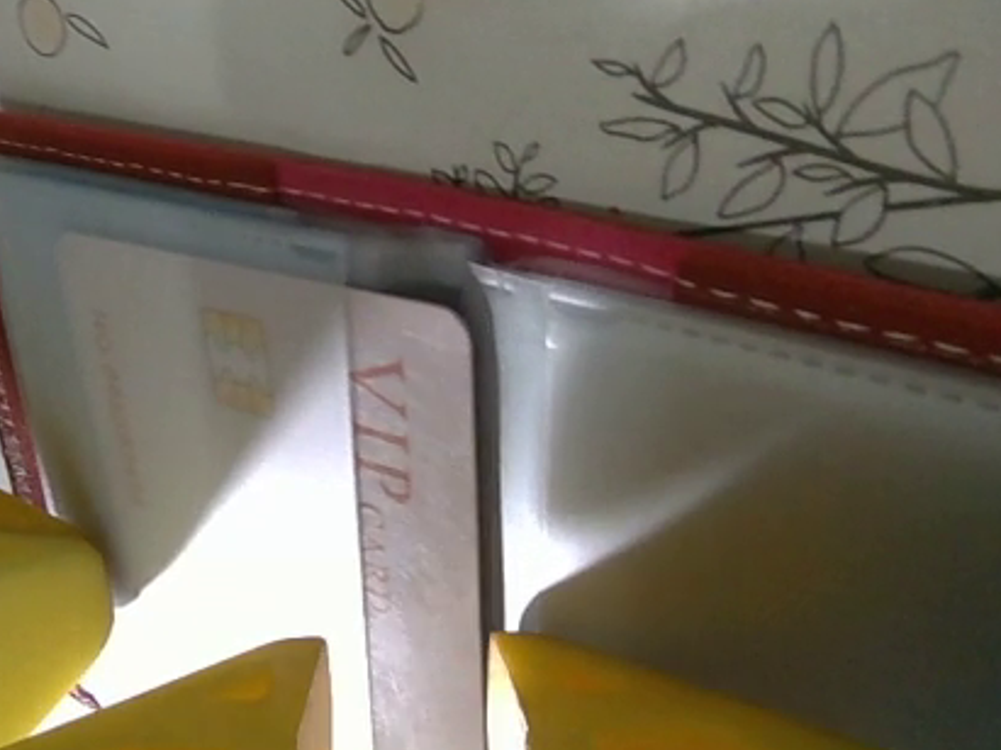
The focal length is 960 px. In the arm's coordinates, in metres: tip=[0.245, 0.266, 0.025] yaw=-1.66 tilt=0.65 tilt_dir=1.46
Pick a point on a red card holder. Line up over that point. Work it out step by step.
Red card holder: pixel (880, 300)
Spot straight below the gripper: (461, 628)
Offset right in the image ≈ 0.032 m
Offset up in the image ≈ 0.044 m
Image right, in the arm's axes = (cos(yaw), sin(yaw)) = (cos(-1.66), sin(-1.66)) = (-0.089, -0.996)
Image up, in the arm's axes = (-sin(yaw), cos(yaw)) = (0.996, -0.089)
Move = offset right × image right + offset up × image up = 0.032 × (-0.089, -0.996) + 0.044 × (0.996, -0.089) = (0.041, -0.036) m
Goal = tip + move = (0.245, 0.266) + (0.041, -0.036) = (0.286, 0.230) m
Distance to move = √(0.041² + (-0.036)²) = 0.055 m
Already lined up (within 0.02 m)? 0.055 ≥ 0.02, so no
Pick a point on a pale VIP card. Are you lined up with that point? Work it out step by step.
Pale VIP card: pixel (405, 441)
Spot straight below the gripper: (461, 628)
Offset right in the image ≈ -0.007 m
Offset up in the image ≈ 0.020 m
Image right, in the arm's axes = (cos(yaw), sin(yaw)) = (cos(-1.66), sin(-1.66)) = (-0.089, -0.996)
Image up, in the arm's axes = (-sin(yaw), cos(yaw)) = (0.996, -0.089)
Move = offset right × image right + offset up × image up = -0.007 × (-0.089, -0.996) + 0.020 × (0.996, -0.089) = (0.021, 0.005) m
Goal = tip + move = (0.245, 0.266) + (0.021, 0.005) = (0.266, 0.271) m
Distance to move = √(0.021² + 0.005²) = 0.022 m
Lined up (within 0.02 m)? 0.022 ≥ 0.02, so no
